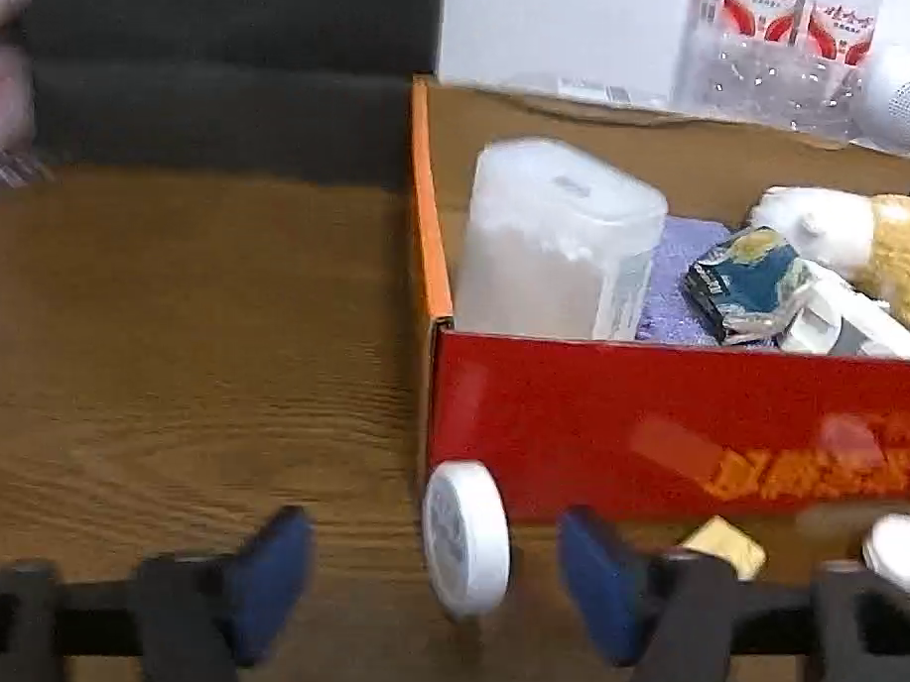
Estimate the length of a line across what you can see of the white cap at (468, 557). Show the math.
Physical size: about 3.8 cm
Endpoints: (455, 462), (476, 614)
Apparent size = sqrt((476 - 455)^2 + (614 - 462)^2) = 153 px
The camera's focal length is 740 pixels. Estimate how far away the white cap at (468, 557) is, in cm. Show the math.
Depth = focal length * physical size / apparent size = 740 * 3.8 / 153 = 18.4 cm
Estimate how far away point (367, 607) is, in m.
0.186
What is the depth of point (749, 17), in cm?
41.9
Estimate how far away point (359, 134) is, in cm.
39.9
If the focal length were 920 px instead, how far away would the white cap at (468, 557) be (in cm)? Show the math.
Depth = focal length * physical size / apparent size = 920 * 3.8 / 153 = 22.8 cm
